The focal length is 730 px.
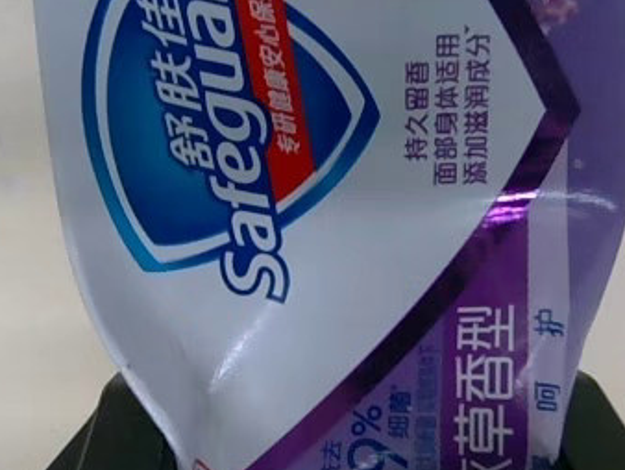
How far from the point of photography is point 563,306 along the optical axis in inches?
2.63

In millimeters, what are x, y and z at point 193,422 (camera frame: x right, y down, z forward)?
(-11, 18, 66)

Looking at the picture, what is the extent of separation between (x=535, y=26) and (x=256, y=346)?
38 mm

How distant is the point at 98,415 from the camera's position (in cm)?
7.2

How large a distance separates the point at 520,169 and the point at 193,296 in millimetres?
32

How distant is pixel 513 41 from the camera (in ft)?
0.222

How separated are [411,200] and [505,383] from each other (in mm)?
19

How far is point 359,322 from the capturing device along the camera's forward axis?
6.6cm

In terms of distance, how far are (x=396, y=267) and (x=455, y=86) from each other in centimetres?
1.7

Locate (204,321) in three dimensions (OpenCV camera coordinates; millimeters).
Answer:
(-10, 8, 67)

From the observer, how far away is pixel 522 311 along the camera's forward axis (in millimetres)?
66

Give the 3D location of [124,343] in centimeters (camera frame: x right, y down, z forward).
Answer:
(-1.8, 1.0, 6.8)

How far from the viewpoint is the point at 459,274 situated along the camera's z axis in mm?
66

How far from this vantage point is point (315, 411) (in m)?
0.065

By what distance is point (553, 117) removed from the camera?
0.068 m

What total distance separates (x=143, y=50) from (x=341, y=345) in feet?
0.107

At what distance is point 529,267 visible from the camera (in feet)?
0.219

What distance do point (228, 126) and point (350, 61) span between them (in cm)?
1.3
